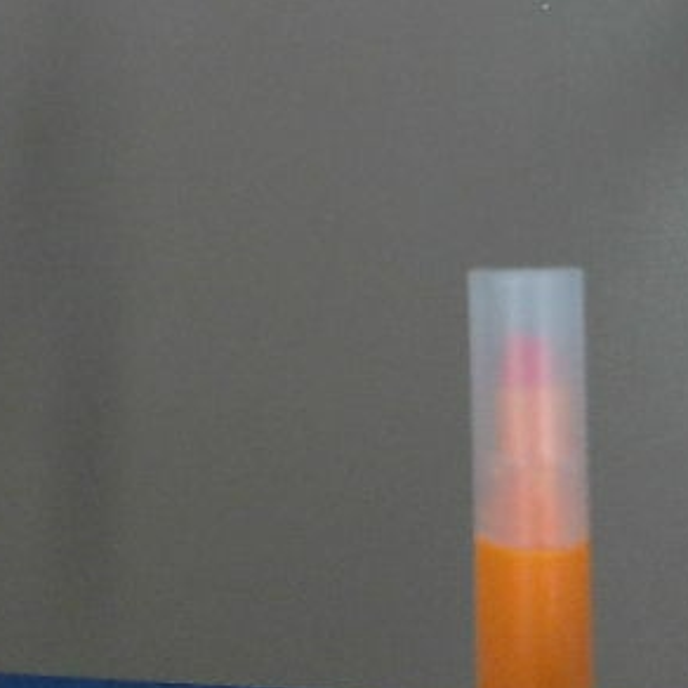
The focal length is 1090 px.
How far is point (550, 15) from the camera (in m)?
0.419
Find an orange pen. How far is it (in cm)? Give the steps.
Position in the image: (533, 550)
Endpoints: (477, 511), (586, 509)
Size in the image = √((586 - 477)² + (511 - 509)²) = 109 px
Actual size ≈ 1.4 cm
Distance from the camera = focal length × actual size / size in the image = 1090 × 1.4 / 109 = 14.0 cm
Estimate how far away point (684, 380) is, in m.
0.373
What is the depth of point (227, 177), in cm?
36.9
